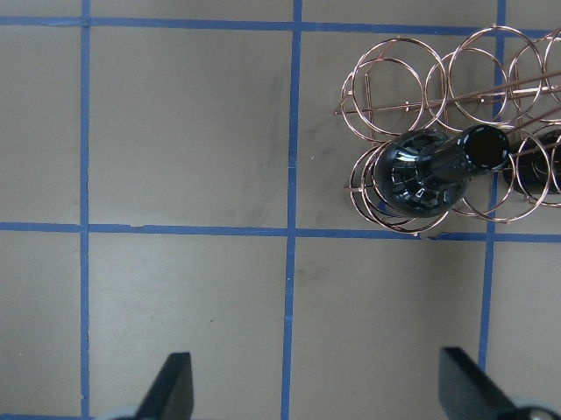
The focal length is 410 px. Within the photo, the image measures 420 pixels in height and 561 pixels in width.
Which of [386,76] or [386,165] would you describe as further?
[386,76]

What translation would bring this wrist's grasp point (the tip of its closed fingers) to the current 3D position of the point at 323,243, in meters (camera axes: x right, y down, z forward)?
(0.034, -0.017, 0.323)

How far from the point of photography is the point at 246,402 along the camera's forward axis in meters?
0.494

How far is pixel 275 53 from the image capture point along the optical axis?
18.40 inches

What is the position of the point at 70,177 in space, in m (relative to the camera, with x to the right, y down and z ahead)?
(-0.253, -0.035, 0.475)

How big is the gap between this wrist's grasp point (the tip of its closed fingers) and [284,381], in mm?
366

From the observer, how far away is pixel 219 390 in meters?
0.493

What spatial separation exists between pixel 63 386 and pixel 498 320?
1.755ft

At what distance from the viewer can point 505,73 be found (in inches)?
18.28

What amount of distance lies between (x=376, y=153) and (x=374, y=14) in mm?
199

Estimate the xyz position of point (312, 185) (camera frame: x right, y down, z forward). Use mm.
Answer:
(32, -26, 478)

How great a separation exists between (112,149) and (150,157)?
4.5cm

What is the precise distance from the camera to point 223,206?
479mm

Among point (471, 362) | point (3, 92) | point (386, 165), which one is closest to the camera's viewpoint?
point (471, 362)

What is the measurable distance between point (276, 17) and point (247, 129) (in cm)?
13.2

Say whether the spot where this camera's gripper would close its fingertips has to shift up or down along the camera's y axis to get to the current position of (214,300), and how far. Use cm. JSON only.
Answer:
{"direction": "down", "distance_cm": 5.2}

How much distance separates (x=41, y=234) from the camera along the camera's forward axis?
479mm

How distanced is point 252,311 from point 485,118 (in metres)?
0.358

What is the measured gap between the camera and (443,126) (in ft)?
1.432

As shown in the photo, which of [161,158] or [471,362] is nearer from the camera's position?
[471,362]

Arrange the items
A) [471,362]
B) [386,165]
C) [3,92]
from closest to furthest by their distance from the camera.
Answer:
1. [471,362]
2. [386,165]
3. [3,92]

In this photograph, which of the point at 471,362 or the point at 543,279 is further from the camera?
the point at 543,279

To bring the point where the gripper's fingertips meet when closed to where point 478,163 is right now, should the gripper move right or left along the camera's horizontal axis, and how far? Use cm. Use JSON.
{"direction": "right", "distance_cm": 9.6}

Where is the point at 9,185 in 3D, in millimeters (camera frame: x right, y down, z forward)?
(-326, -26, 475)

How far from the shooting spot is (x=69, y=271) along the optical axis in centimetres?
48.2

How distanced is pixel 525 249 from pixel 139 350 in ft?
1.574

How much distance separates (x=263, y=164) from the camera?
1.561 feet
